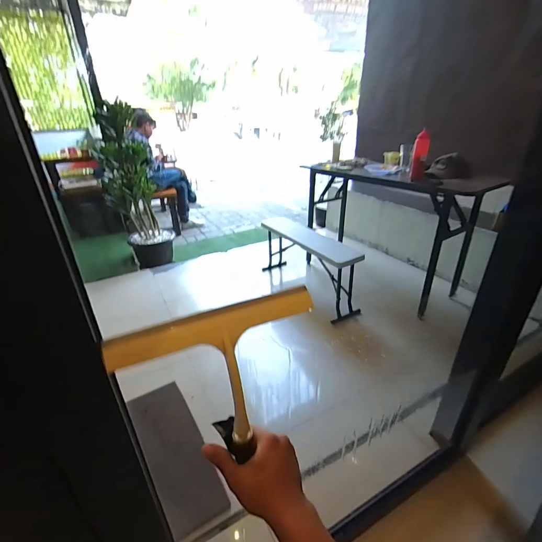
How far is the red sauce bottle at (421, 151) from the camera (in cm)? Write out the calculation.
Edge pixels: (424, 128), (414, 181)
Physical size ≈ 28.3 cm
Apparent size = √((424 − 414)² + (181 − 128)²) = 54 px
Focal length ≈ 310 px
Distance = focal length × physical size / apparent size = 310 × 28.3 / 54 = 162.5 cm
